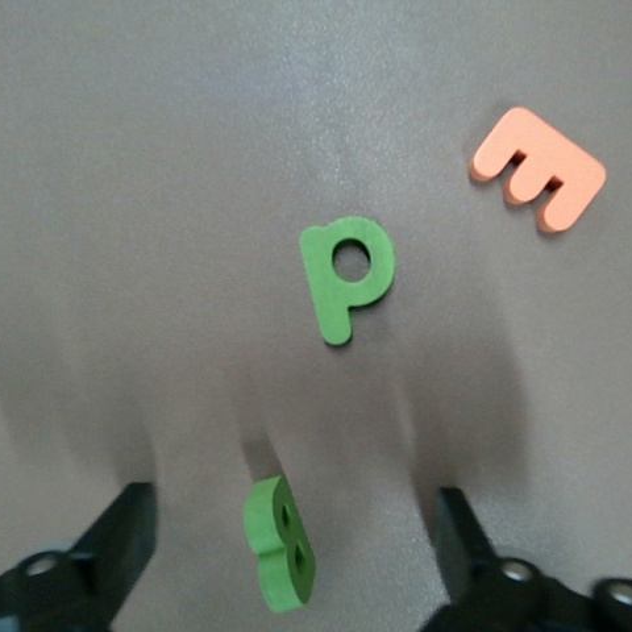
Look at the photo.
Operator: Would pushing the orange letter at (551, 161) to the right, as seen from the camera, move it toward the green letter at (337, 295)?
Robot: no
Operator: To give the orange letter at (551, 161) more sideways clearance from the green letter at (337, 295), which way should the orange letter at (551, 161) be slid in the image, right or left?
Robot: right
